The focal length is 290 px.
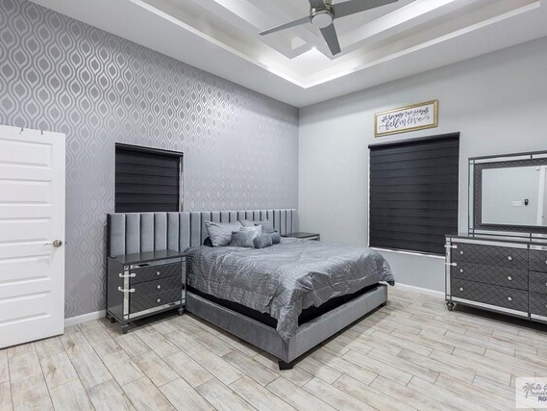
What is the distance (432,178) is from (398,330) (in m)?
2.37

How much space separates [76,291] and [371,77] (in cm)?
495

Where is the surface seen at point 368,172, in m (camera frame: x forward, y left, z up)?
(5.06, -1.67, 0.57)

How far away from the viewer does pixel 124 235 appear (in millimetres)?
3475

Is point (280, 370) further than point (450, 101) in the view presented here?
No

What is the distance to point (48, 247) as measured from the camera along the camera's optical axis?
2951mm

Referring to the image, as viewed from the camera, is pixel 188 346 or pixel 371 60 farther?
pixel 371 60

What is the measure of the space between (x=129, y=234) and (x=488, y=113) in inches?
192

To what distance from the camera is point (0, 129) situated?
2.71 metres

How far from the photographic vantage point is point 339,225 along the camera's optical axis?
5.49 m

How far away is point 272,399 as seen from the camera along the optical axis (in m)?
2.06

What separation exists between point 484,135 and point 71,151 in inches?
202

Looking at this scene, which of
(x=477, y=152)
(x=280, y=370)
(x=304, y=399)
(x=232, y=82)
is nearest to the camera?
(x=304, y=399)

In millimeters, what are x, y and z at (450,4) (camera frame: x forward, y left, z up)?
(3026, -1865, 2117)

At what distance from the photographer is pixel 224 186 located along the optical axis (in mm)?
4769

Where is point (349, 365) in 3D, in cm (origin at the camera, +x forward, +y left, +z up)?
(249, -65, -137)

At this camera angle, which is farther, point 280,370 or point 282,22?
point 282,22

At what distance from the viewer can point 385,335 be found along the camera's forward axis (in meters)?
3.04

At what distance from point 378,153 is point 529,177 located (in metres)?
2.03

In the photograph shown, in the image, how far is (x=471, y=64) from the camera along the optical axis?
3.96 m

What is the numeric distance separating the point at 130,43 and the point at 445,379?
4820 mm

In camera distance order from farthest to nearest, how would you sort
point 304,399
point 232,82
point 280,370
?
1. point 232,82
2. point 280,370
3. point 304,399

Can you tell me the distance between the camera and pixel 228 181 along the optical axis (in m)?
4.82
